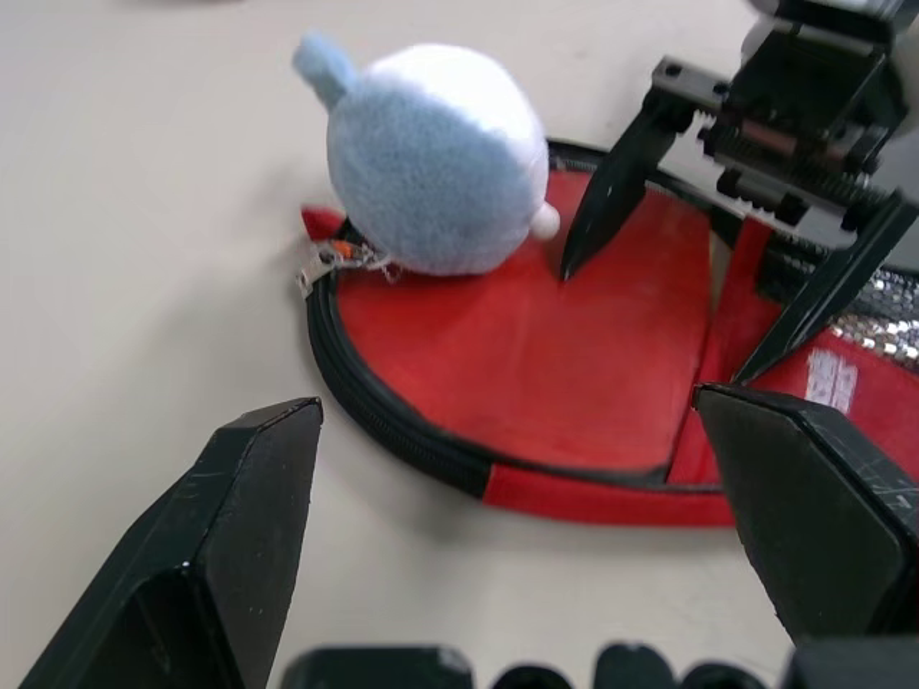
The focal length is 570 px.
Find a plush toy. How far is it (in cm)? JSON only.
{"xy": [438, 151], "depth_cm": 17.2}
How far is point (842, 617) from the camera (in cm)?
6.5
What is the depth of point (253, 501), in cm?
7.1
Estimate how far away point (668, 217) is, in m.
0.234
